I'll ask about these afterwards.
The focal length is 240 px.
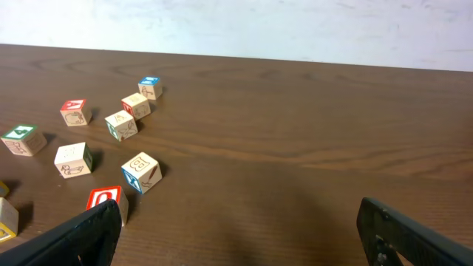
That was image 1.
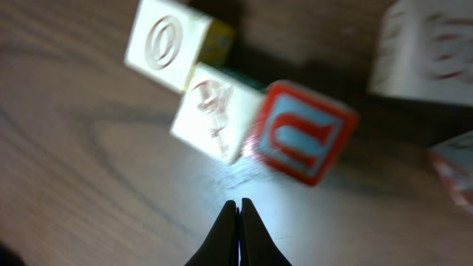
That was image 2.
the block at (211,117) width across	2.9 centimeters
